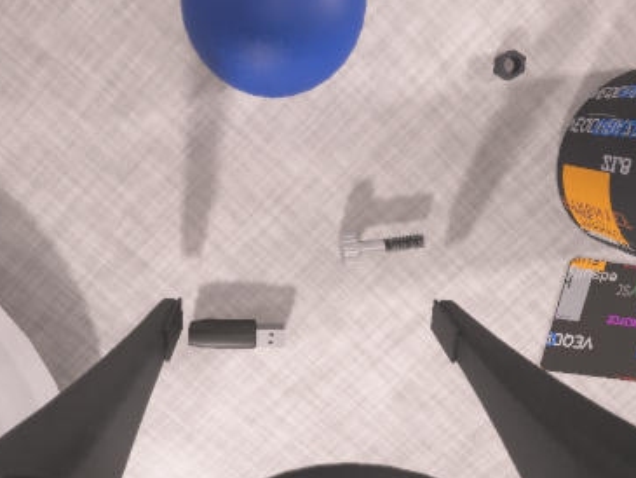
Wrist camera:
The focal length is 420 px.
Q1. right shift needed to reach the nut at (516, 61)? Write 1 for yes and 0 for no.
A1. 1

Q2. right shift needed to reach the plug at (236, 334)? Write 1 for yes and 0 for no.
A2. 0

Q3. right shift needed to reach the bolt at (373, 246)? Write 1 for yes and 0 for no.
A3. 1

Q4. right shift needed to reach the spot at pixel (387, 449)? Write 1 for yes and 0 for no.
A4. 1

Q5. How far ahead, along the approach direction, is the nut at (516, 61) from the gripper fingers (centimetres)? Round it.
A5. Around 2 cm

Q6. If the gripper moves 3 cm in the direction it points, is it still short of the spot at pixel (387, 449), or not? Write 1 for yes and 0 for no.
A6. 0

